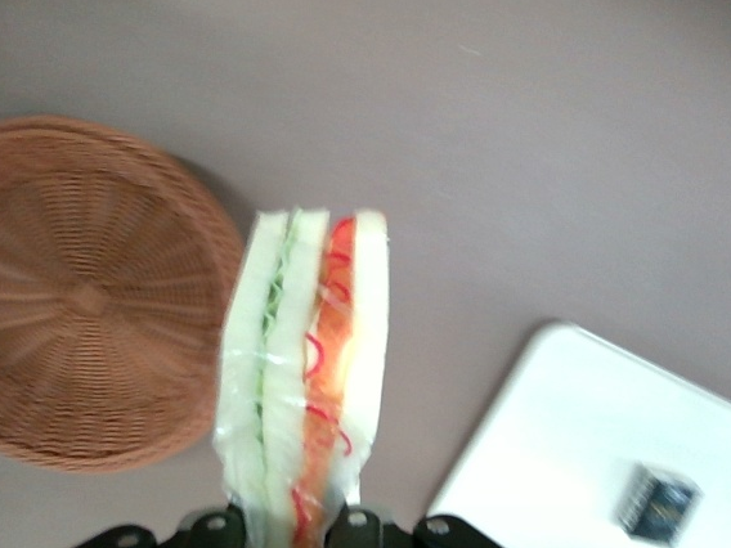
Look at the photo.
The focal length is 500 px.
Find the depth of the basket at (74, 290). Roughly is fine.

42 centimetres

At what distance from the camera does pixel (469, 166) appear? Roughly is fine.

44 centimetres

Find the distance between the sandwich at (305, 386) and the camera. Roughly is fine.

13 centimetres

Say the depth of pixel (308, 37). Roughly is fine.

42 centimetres

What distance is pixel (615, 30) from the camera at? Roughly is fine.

43 centimetres

